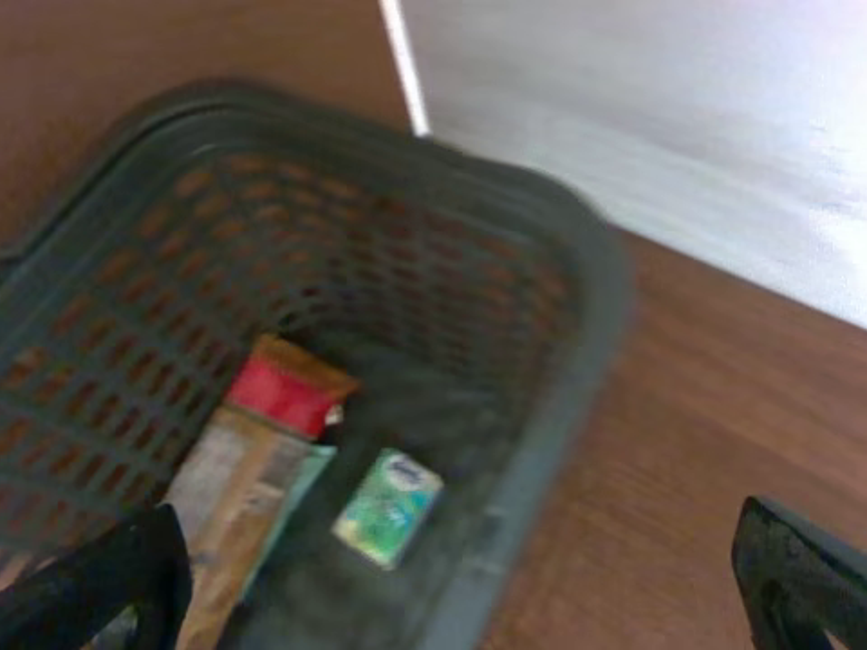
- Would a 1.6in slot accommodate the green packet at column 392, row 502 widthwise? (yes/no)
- No
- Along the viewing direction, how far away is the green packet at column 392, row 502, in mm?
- 462mm
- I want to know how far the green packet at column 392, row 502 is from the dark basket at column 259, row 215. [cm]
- 23.9cm
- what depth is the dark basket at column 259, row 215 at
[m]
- 0.406m
